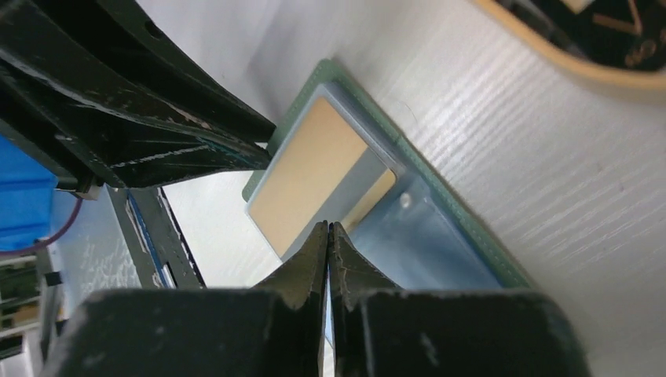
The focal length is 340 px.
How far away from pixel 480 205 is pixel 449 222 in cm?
1.3

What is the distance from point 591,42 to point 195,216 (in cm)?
27.5

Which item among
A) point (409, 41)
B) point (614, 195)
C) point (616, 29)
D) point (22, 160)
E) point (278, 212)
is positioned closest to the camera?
point (616, 29)

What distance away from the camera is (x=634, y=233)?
0.099m

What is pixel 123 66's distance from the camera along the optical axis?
157 millimetres

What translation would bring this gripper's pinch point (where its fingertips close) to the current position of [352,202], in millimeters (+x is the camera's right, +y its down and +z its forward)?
(11, -11, 3)

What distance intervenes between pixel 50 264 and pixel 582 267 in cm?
96.9

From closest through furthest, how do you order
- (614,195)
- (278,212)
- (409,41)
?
(614,195), (409,41), (278,212)

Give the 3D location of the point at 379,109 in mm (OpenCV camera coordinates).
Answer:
(22, -36, 154)

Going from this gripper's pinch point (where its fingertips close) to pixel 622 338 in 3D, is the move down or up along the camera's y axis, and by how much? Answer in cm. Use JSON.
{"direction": "down", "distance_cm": 2.9}

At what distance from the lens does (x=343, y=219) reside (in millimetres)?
157

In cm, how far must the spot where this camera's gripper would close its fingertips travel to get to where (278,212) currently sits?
4.5

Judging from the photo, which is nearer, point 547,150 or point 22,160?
point 547,150

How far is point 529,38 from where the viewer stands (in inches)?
3.00

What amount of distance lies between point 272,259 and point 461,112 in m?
0.143

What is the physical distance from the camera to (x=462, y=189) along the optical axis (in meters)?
0.132

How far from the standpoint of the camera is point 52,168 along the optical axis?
0.522ft

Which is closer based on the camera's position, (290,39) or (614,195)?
(614,195)

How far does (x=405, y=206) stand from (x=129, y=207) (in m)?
0.343

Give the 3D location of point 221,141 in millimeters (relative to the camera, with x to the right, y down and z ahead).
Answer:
(-54, -24, 166)

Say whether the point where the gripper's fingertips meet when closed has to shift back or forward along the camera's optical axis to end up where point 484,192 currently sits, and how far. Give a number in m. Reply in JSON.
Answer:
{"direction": "back", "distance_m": 0.023}

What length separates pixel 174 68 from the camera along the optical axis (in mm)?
159

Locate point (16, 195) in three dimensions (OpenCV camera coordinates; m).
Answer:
(-0.594, 0.012, 0.635)

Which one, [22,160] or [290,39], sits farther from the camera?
[22,160]

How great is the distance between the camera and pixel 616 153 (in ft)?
0.330

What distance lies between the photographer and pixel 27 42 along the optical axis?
11.0cm

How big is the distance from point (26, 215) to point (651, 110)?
3.009 feet
